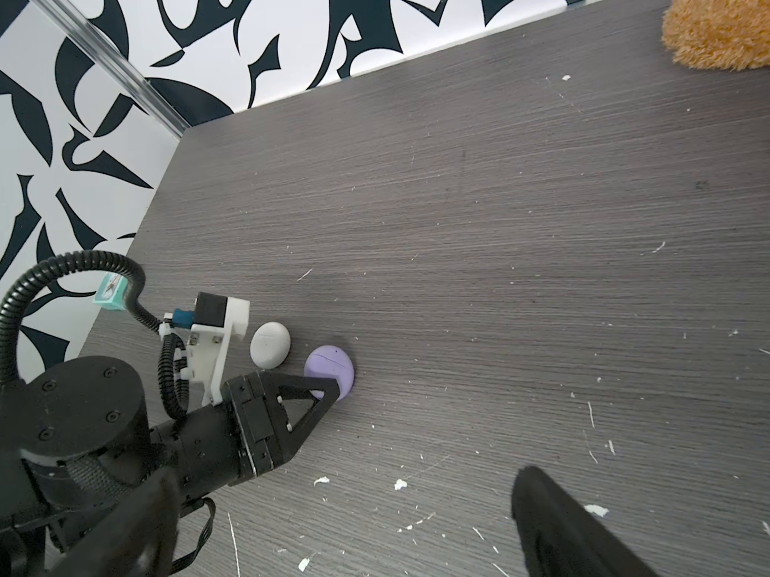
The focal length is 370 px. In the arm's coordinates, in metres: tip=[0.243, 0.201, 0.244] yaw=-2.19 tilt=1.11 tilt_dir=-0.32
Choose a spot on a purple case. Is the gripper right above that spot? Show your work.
Purple case: at (332, 369)
Spot straight below the gripper: (507, 509)
Gap right in the picture ≈ -0.127 m
Gap up in the picture ≈ 0.108 m
Picture right, in the arm's axes = (cos(yaw), sin(yaw)) = (cos(-2.19), sin(-2.19)) = (-0.580, -0.814)
Picture up, in the arm's axes = (-sin(yaw), cos(yaw)) = (0.814, -0.580)
Move = gap right * picture right + gap up * picture up = -0.127 * (-0.580, -0.814) + 0.108 * (0.814, -0.580) = (0.162, 0.041) m
New position = tip + move = (0.243, 0.201) + (0.162, 0.041) = (0.405, 0.242) m
Length of the move = sqrt(0.162^2 + 0.041^2) = 0.167 m
Lined up (within 0.02 m)? 0.167 >= 0.02, so no
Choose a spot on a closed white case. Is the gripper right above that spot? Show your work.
Closed white case: at (271, 345)
Spot straight below the gripper: (507, 509)
Gap right in the picture ≈ -0.211 m
Gap up in the picture ≈ 0.150 m
Picture right, in the arm's axes = (cos(yaw), sin(yaw)) = (cos(-2.19), sin(-2.19)) = (-0.580, -0.814)
Picture up, in the arm's axes = (-sin(yaw), cos(yaw)) = (0.814, -0.580)
Move = gap right * picture right + gap up * picture up = -0.211 * (-0.580, -0.814) + 0.150 * (0.814, -0.580) = (0.244, 0.085) m
New position = tip + move = (0.243, 0.201) + (0.244, 0.085) = (0.487, 0.286) m
Length of the move = sqrt(0.244^2 + 0.085^2) = 0.258 m
Lined up (within 0.02 m)? 0.258 >= 0.02, so no
